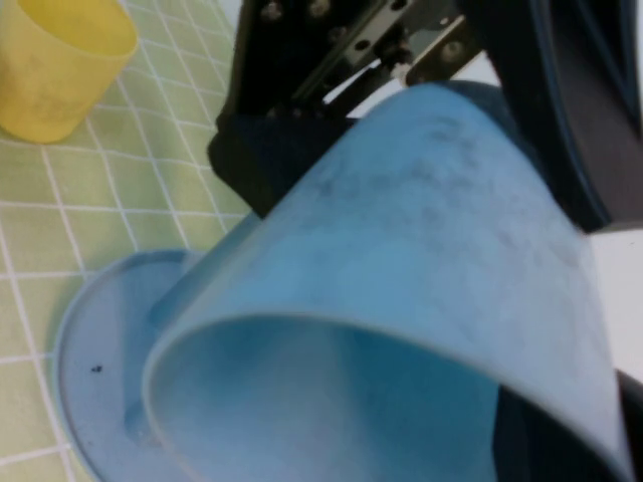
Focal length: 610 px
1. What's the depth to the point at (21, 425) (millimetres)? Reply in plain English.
The depth of the point at (21, 425) is 292 mm.
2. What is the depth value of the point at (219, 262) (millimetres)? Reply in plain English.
From the viewpoint of this photo, the point at (219, 262) is 332 mm away.
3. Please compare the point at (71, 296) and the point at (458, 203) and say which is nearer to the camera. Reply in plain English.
Out of the point at (71, 296) and the point at (458, 203), closest to the camera is the point at (458, 203).
